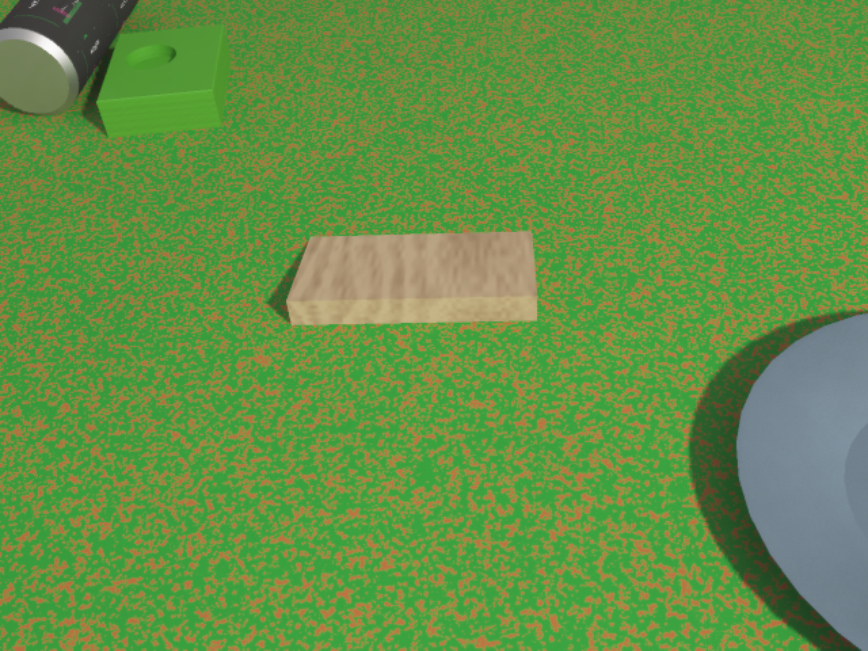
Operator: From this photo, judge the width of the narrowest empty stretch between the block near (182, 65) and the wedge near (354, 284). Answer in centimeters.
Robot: 11.8 cm
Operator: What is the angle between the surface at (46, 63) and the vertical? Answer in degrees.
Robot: 0 degrees
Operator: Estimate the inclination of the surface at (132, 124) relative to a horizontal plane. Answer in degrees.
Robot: 90 degrees
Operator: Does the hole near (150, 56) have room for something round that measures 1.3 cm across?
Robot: Yep
